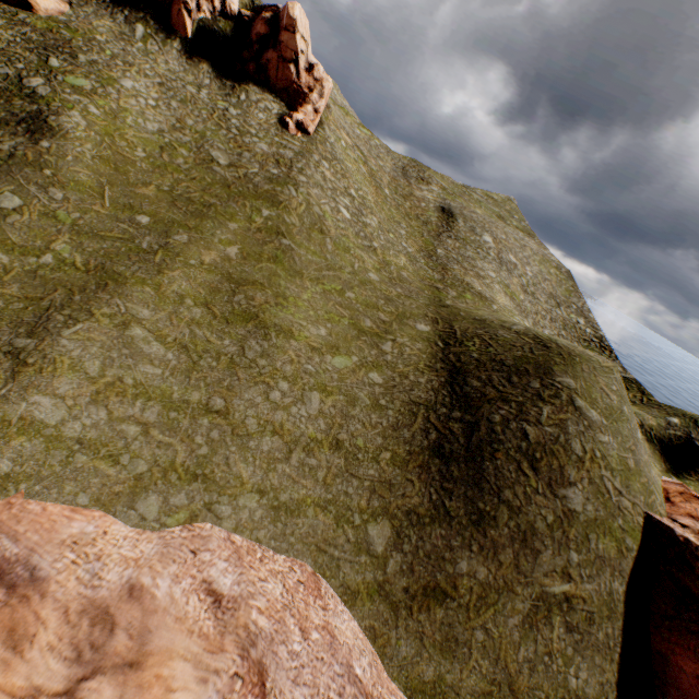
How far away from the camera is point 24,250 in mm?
18500

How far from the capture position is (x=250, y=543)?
1474cm

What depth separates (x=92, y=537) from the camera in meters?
12.3

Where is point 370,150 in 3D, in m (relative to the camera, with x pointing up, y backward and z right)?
(30.48, -53.44, 3.26)

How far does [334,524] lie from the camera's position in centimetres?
1662

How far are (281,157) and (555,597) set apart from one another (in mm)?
37825

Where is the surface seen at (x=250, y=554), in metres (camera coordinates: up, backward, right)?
(-8.34, -14.23, -4.03)

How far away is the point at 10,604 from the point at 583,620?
2319 cm

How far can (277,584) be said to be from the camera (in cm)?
1370

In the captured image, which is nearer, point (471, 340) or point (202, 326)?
point (202, 326)

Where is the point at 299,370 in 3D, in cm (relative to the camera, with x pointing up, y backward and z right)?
(-126, -2062, -293)

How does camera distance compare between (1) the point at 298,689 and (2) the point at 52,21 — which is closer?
(1) the point at 298,689

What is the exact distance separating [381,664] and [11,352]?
66.5 feet

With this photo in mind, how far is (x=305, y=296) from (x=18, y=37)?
98.6ft

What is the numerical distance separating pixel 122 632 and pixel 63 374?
10.2m

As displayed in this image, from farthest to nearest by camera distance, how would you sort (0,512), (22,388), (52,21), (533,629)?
(52,21) > (533,629) > (22,388) > (0,512)

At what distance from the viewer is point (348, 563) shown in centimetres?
1594

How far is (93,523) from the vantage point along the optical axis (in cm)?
1270

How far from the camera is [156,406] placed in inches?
640

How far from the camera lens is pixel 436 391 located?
22.3 m

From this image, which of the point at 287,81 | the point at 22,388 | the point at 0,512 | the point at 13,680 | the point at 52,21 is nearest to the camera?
the point at 13,680

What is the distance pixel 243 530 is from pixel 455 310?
23.6m

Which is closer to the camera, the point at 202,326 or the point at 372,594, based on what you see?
the point at 372,594
